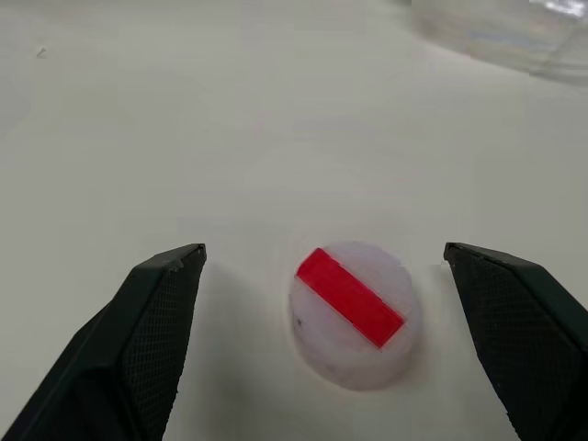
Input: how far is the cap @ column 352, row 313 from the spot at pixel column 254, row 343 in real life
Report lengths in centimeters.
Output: Roughly 2.9 centimeters
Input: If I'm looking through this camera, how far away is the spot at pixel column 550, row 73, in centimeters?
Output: Roughly 20.0 centimeters
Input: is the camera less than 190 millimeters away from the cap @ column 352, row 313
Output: Yes
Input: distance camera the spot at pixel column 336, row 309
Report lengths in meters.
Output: Roughly 0.092 meters
